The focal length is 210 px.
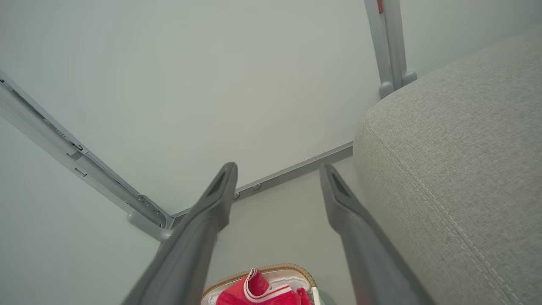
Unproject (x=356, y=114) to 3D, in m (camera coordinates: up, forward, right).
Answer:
(0.123, 0.680, 0.285)

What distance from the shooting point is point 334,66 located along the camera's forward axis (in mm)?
595

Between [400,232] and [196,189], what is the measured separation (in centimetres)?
73.6

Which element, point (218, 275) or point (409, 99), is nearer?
point (409, 99)

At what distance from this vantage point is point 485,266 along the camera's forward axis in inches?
6.40

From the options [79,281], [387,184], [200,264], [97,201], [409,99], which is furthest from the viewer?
[97,201]

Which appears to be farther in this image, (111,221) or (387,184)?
(111,221)

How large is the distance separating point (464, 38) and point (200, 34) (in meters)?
0.736

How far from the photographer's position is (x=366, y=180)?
1.189 ft

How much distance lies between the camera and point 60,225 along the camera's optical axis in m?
0.521

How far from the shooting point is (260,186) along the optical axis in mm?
902

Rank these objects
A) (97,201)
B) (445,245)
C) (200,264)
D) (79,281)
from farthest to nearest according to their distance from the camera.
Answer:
(97,201), (79,281), (445,245), (200,264)

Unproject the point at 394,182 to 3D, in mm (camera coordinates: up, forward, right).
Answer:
(-42, 279, 169)

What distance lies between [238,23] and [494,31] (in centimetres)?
72.4

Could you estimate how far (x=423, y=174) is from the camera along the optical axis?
0.790 feet

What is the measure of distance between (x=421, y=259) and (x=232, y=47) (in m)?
0.585

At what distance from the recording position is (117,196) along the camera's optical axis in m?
0.706

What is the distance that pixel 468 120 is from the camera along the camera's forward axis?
0.787 ft

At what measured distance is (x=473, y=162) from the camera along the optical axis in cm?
20.6

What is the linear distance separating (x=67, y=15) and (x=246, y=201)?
0.784 meters

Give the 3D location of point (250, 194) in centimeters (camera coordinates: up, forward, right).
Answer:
(-18.5, 89.8, -8.6)

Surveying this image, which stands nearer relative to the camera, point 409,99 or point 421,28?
point 409,99

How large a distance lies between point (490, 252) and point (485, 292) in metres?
0.033
